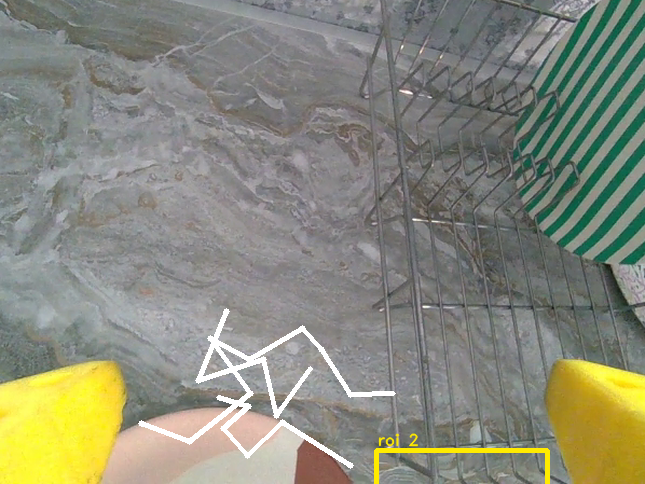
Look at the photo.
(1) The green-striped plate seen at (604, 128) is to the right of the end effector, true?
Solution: Yes
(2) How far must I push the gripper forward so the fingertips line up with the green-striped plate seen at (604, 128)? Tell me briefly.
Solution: About 30.7 centimetres along the axis.
